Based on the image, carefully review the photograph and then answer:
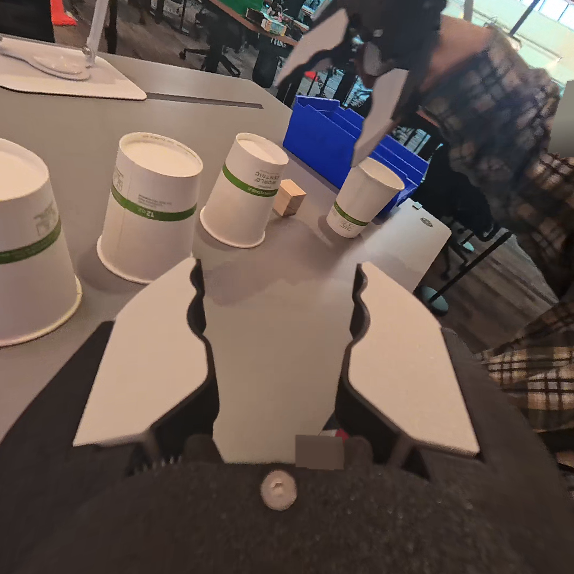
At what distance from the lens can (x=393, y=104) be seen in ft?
0.936

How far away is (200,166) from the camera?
24.9cm

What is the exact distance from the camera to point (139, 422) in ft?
0.204

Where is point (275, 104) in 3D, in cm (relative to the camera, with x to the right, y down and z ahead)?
(-3.7, -53.3, 86.6)

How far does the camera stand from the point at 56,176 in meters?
0.321

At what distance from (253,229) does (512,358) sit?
35.0cm

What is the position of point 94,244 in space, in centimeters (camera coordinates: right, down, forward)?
(-18.7, -4.2, 28.6)

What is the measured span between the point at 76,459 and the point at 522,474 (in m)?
0.083

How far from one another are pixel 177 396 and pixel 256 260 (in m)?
0.311

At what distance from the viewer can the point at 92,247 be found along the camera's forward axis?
0.929 ft

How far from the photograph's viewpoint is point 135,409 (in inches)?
2.54

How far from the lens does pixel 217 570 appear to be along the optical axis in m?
0.041

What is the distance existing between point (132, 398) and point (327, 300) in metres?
0.326

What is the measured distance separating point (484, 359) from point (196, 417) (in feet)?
1.475

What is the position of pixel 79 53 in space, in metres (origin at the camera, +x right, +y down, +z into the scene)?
(-0.378, -0.424, 0.531)

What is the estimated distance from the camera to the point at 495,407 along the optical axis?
0.069 meters

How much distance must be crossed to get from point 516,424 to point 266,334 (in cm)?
25.0

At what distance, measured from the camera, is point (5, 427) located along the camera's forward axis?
175mm
